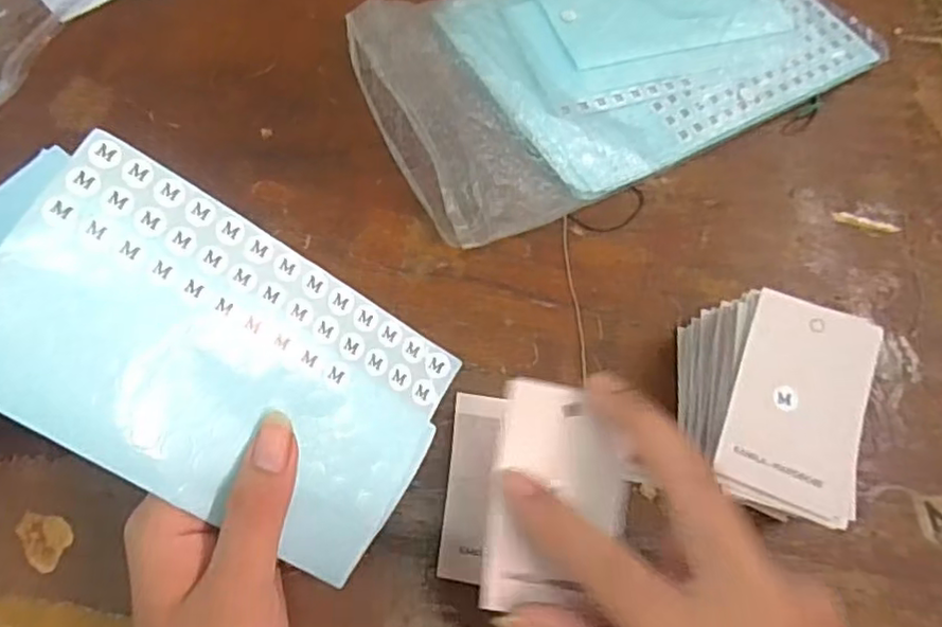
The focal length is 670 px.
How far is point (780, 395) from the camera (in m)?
0.257
